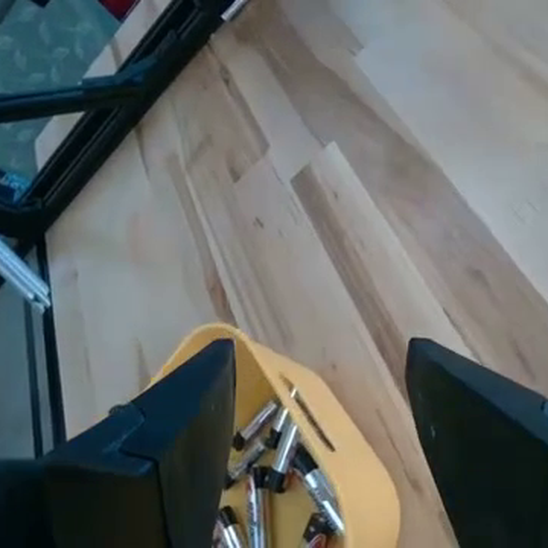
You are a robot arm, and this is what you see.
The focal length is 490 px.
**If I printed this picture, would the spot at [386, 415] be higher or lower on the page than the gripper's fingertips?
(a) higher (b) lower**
b

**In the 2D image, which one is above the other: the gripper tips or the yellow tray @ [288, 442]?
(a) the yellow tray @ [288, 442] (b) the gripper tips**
b

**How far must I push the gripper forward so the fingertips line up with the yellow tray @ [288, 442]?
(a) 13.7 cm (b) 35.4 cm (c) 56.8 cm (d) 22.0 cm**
a

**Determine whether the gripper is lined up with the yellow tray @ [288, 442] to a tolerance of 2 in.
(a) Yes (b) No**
b

